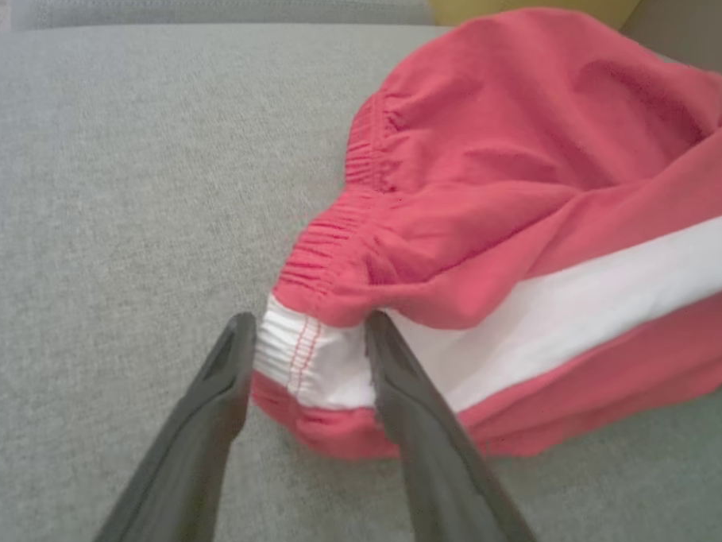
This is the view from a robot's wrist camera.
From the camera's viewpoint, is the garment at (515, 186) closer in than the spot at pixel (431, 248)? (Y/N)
N.

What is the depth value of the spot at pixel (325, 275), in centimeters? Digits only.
10.7

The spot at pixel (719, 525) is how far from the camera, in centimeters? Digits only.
15.8

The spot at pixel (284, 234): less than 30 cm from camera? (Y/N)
Y.

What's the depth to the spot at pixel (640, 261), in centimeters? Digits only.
13.8

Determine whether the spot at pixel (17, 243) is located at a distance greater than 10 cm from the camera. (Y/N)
Y.

